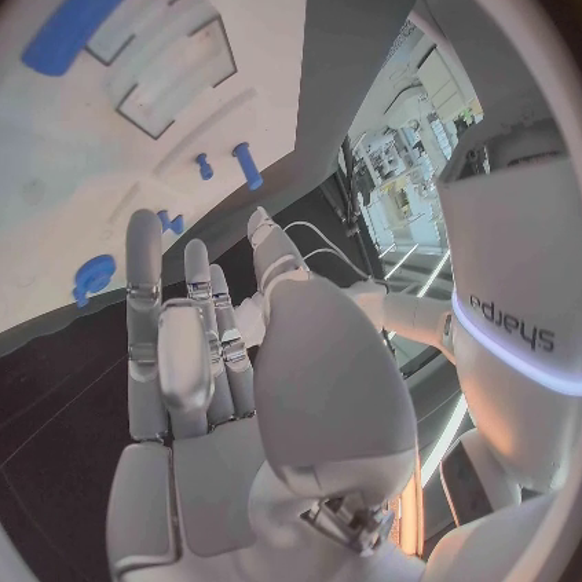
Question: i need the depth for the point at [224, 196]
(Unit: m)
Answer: The depth is 0.291 meters.

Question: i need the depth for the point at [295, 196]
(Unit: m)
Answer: The depth is 0.620 meters.

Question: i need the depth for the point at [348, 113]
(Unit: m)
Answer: The depth is 0.270 meters.

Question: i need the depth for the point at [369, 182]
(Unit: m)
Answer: The depth is 2.847 meters.

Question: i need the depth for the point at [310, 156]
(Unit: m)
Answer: The depth is 0.367 meters.

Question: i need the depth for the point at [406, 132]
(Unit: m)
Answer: The depth is 2.400 meters.

